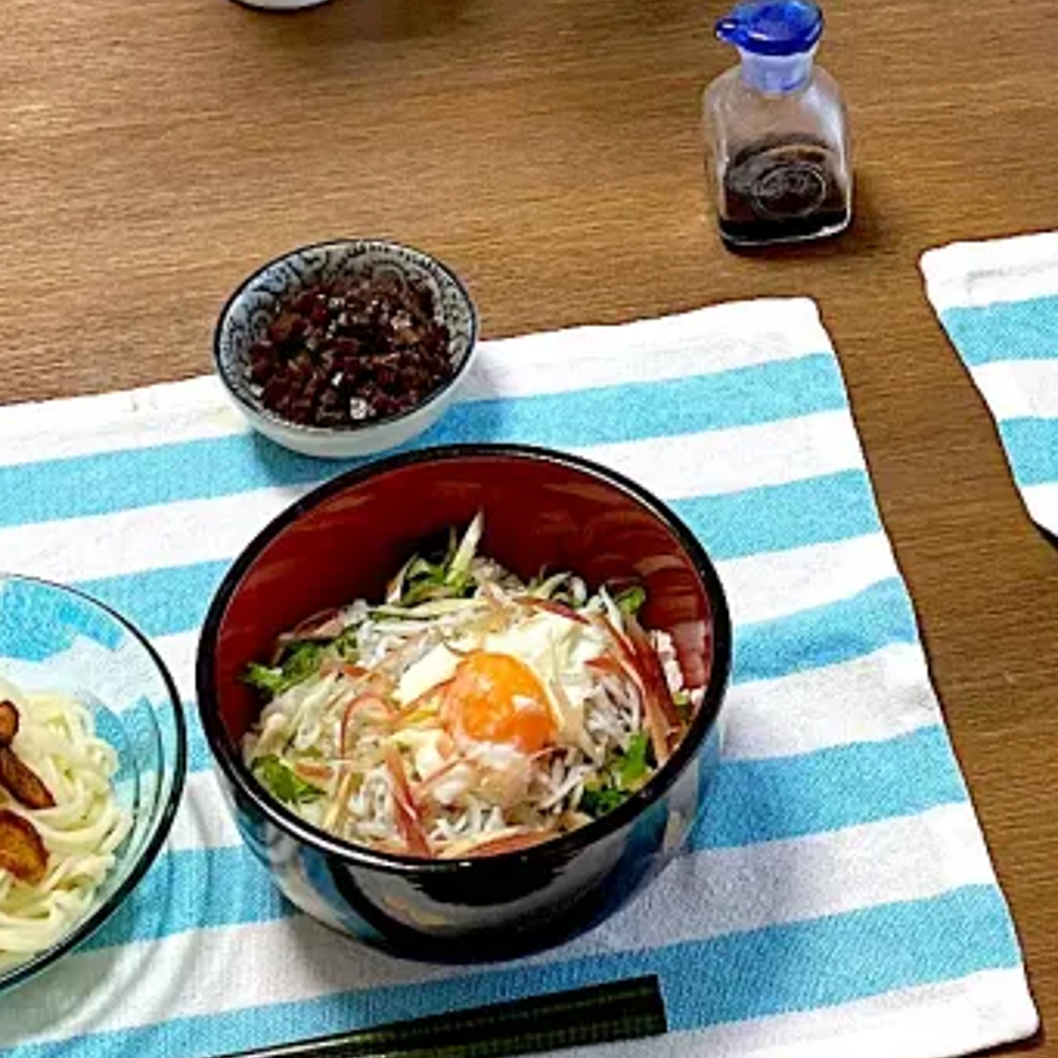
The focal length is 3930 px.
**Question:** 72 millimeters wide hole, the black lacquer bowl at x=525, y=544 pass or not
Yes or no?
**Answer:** no

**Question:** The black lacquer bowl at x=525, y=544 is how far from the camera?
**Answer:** around 1178 millimeters

